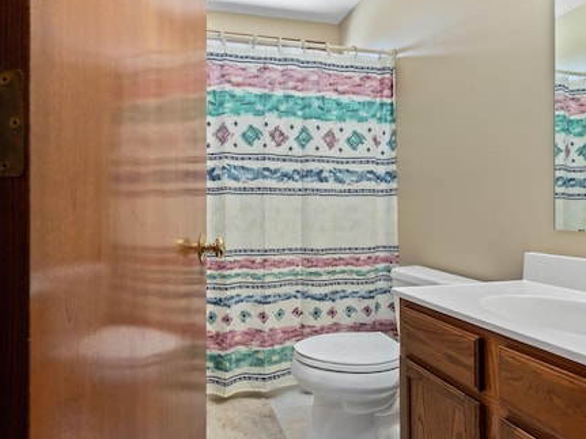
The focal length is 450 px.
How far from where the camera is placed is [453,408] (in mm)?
1242

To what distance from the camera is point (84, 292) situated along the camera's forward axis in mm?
480

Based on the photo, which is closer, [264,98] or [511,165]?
[511,165]

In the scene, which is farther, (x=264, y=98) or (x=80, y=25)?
(x=264, y=98)

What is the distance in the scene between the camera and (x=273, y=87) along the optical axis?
247 centimetres

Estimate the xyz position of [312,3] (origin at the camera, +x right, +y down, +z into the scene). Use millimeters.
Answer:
(125, -1476, 3100)

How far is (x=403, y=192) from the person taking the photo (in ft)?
8.49

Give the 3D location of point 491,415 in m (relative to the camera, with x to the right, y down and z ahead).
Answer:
(0.47, 0.47, 1.12)

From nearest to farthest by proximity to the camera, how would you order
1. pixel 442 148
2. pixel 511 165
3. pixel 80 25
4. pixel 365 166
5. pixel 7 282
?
pixel 7 282 < pixel 80 25 < pixel 511 165 < pixel 442 148 < pixel 365 166

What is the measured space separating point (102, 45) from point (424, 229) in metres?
2.07

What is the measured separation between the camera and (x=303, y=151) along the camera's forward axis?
2.53 m

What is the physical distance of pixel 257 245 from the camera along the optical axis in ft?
8.09

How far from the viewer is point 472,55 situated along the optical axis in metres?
1.96

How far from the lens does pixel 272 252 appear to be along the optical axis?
98.1 inches

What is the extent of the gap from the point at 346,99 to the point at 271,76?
0.45 meters

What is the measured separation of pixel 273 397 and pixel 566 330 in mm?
1616

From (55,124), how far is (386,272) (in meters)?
2.40

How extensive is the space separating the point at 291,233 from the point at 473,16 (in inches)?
52.6

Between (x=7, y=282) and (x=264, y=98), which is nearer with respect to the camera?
(x=7, y=282)

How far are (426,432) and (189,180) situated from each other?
105 centimetres

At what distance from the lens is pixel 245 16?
3.19 meters

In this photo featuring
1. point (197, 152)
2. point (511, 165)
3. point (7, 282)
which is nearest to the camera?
point (7, 282)

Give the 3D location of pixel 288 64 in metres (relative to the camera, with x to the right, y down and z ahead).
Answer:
(-0.03, -0.85, 2.50)
